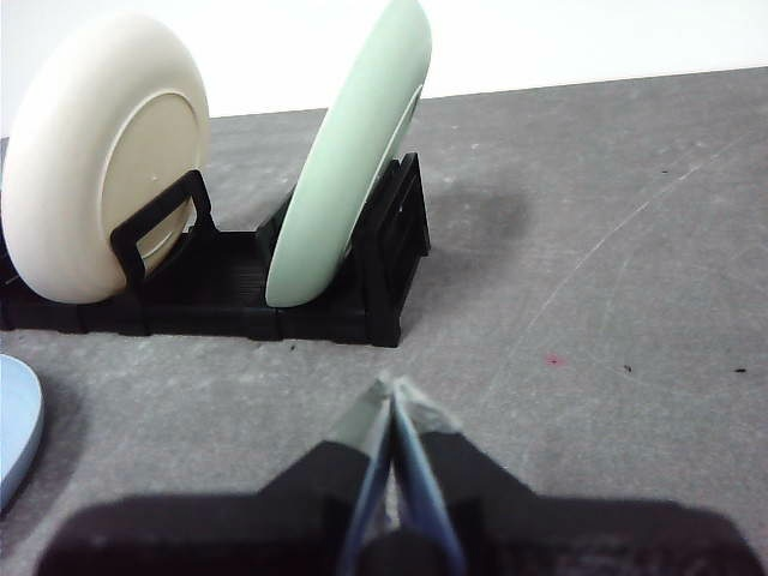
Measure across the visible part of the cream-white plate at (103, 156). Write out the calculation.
Physical size ≈ 17.9 cm
Edge pixels: (21, 276), (172, 32)
Apparent size = √((172 − 21)² + (276 − 32)²) = 287 px
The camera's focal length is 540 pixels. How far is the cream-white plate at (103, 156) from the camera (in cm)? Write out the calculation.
Depth = focal length × physical size ÷ apparent size = 540 × 17.9 ÷ 287 = 33.7 cm
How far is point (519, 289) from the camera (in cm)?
35.9
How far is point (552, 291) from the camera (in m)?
0.352
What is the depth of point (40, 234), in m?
0.295
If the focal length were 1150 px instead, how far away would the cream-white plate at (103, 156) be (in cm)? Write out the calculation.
Depth = focal length × physical size ÷ apparent size = 1150 × 17.9 ÷ 287 = 71.7 cm
